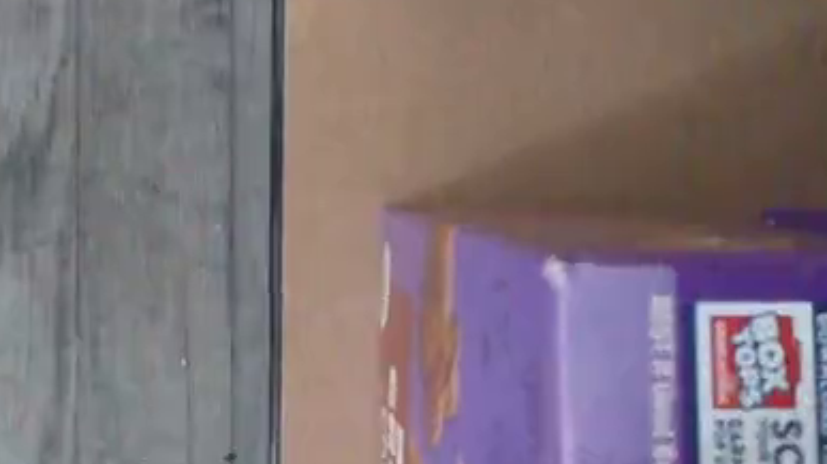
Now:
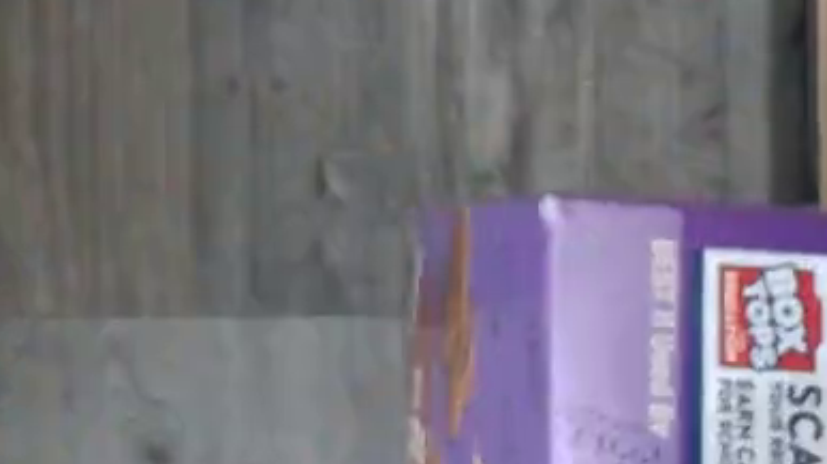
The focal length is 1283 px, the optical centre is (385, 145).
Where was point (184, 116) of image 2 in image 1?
out of view
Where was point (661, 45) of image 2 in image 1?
out of view
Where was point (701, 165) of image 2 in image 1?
[203, 60]
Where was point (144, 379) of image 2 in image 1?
out of view
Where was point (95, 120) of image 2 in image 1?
out of view
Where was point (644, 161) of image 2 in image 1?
[131, 54]
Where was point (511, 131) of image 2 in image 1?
out of view
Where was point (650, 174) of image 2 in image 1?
[139, 70]
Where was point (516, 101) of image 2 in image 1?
out of view
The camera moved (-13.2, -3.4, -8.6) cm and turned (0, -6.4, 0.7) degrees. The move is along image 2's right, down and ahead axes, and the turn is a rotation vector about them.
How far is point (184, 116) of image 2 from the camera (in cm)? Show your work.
In image 1: out of view, so can't triangulate
Depth ~ 49.3 cm
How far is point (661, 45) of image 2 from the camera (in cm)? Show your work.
In image 1: out of view, so can't triangulate
Depth ~ 49.1 cm
